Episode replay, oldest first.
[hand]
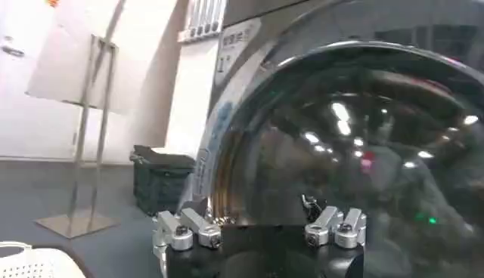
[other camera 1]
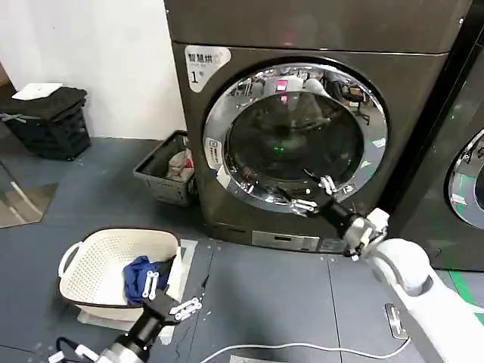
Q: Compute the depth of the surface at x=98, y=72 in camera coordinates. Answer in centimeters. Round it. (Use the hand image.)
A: about 133 centimeters
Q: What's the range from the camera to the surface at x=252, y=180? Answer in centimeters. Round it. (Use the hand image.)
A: about 48 centimeters
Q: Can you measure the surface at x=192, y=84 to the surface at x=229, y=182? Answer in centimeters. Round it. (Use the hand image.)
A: about 167 centimeters
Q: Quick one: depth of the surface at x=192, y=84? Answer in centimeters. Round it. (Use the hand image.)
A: about 202 centimeters
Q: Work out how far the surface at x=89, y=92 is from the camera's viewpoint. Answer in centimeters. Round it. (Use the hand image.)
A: about 131 centimeters
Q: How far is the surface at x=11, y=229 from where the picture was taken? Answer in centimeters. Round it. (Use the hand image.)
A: about 116 centimeters
